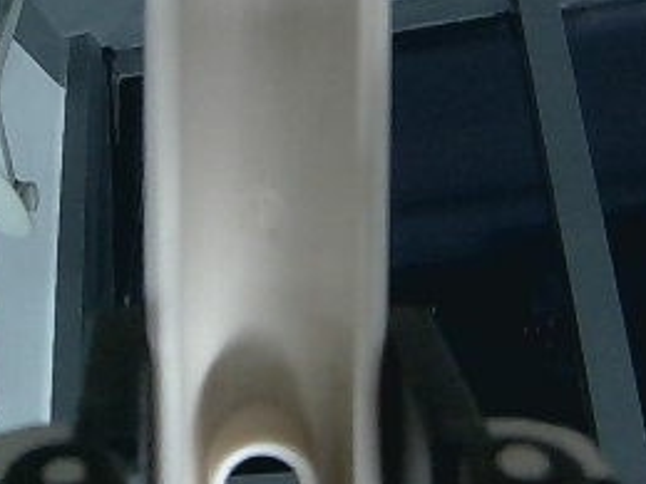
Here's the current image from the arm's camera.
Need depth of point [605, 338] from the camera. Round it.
roughly 124 centimetres
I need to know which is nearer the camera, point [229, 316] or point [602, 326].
point [229, 316]
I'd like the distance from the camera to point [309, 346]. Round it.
roughly 15 centimetres
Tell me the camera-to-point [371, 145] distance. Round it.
roughly 15 centimetres
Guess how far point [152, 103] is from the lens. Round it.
roughly 15 centimetres
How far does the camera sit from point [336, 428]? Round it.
roughly 15 centimetres
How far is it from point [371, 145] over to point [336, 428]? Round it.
roughly 4 centimetres
